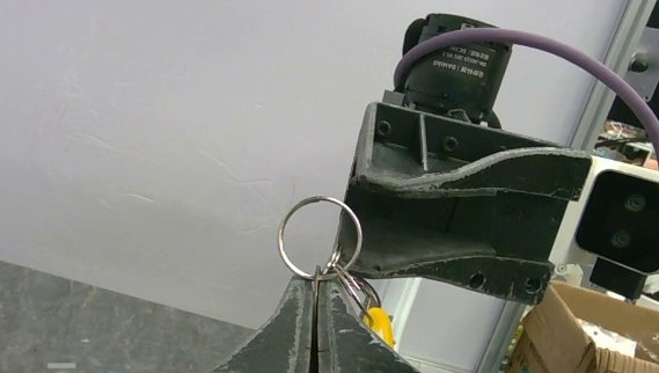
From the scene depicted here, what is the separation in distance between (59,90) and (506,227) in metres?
0.807

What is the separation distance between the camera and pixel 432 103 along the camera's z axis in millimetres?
294

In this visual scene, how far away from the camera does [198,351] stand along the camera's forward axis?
0.740m

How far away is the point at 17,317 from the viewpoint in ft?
2.320

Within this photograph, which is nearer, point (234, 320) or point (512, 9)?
point (512, 9)

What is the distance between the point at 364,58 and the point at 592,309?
0.555 m

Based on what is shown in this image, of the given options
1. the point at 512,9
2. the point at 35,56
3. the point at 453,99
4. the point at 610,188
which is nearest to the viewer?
the point at 610,188

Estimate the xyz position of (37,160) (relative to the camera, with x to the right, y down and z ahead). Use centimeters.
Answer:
(-49.5, -4.4, 84.3)

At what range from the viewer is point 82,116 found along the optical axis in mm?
820

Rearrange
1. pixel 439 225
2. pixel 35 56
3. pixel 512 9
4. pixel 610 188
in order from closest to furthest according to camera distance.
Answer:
pixel 439 225 → pixel 610 188 → pixel 512 9 → pixel 35 56

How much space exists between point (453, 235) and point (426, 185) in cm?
4.3

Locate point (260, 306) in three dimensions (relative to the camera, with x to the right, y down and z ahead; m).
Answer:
(-0.123, 0.212, 0.870)

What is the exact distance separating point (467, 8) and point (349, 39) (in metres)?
0.175

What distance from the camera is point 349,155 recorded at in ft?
2.629

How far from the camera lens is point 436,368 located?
86.3 cm

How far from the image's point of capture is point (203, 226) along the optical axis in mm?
846

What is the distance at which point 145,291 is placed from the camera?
2.890ft

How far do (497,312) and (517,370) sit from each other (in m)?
0.101

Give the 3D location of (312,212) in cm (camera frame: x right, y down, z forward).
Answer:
(-2.9, 4.4, 82.5)

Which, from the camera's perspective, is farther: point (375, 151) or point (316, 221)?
point (316, 221)

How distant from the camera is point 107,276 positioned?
0.880 meters

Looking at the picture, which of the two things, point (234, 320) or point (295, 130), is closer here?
point (295, 130)

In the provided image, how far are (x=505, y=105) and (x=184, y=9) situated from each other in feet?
1.665
